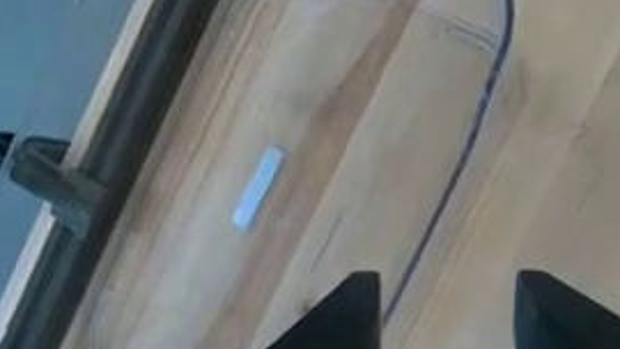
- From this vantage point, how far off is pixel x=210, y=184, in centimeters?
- approximately 36.6 cm
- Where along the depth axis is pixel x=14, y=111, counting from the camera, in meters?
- approximately 1.582 m
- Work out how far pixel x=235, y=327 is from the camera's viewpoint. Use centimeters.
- approximately 35.6 cm
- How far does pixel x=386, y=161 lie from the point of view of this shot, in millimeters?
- approximately 330 mm
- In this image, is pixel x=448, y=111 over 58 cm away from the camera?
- no
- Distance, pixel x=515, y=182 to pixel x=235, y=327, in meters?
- approximately 0.148 m
